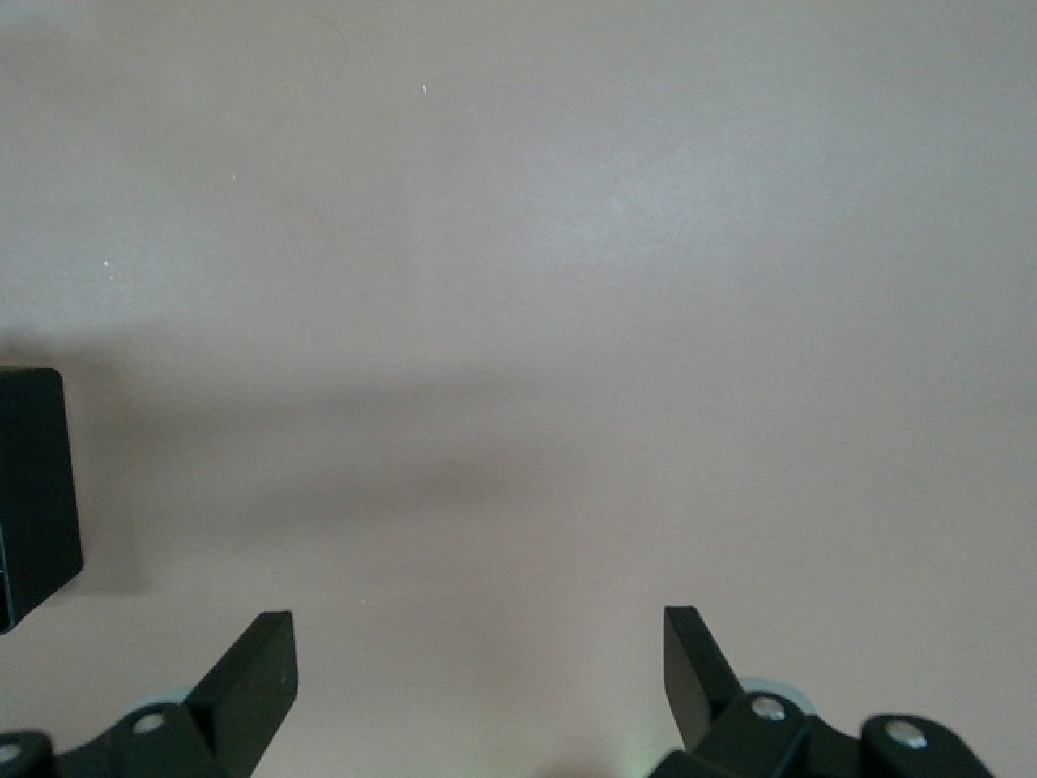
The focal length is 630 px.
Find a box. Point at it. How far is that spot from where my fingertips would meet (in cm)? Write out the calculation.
Where the fingertips would meet: pixel (481, 619), depth ≈ 16.4 cm
Box: pixel (33, 487), depth ≈ 57.8 cm
Forward = object depth − fingertip depth = 57.8 − 16.4 = 41.4 cm
Right of the fingertips ≈ -44.5 cm
Down from the fingertips ≈ 2.9 cm
Distance = √(forward² + right² + down²) = √(41.4² + (-44.5)² + 2.9²) = 60.8 cm
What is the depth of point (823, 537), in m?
0.631
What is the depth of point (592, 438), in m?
0.622
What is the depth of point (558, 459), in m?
0.627
